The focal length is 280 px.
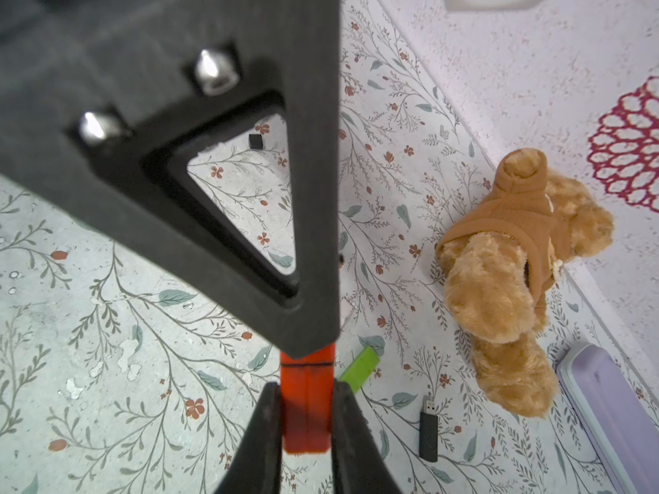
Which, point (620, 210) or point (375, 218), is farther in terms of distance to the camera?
point (620, 210)

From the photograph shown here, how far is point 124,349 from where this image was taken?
214 millimetres

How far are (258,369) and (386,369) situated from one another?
137 millimetres

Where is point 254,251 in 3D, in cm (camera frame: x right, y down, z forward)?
(-1.8, 0.1, 6.4)

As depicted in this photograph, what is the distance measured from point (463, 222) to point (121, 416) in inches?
14.82

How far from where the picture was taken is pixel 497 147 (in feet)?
1.605

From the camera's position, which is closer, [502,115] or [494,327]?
[494,327]

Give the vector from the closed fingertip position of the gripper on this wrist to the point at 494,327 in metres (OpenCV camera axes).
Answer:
(0.140, 0.011, 0.141)

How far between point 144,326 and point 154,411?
0.063m

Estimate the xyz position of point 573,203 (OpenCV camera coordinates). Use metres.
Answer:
(0.287, -0.048, 0.352)

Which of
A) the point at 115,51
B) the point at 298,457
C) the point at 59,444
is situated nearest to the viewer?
the point at 115,51

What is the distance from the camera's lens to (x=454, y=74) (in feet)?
1.592

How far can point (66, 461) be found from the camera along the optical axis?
0.604 feet

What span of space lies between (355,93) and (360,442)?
41.6cm

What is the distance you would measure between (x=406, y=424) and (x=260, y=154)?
1.032ft

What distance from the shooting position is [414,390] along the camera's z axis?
1.022ft

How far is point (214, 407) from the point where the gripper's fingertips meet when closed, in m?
0.180

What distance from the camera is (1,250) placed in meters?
0.196

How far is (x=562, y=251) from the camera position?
0.347 m

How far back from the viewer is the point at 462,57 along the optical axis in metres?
0.472

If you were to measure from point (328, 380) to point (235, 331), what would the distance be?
0.615ft

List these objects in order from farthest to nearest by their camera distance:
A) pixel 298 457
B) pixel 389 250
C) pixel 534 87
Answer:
pixel 534 87 → pixel 389 250 → pixel 298 457

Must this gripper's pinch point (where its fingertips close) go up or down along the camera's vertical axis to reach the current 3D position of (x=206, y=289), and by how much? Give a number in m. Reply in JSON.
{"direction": "up", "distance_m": 0.041}

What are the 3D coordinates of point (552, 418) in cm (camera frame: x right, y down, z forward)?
(28.1, 20.4, 38.0)

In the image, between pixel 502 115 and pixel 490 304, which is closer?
pixel 490 304

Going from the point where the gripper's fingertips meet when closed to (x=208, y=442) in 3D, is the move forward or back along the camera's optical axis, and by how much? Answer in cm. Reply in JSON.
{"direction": "forward", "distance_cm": 12.6}

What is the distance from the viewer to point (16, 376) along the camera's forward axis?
7.22 inches
